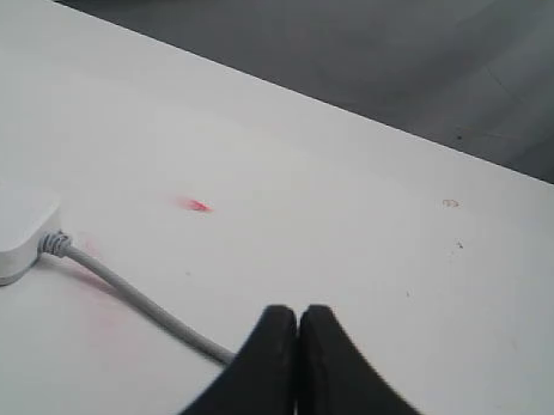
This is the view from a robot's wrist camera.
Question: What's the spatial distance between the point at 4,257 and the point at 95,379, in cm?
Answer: The 3D distance between the point at 4,257 and the point at 95,379 comes to 9.0 cm.

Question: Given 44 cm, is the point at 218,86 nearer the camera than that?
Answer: No.

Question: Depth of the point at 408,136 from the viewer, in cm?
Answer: The point at 408,136 has a depth from the camera of 66.9 cm.

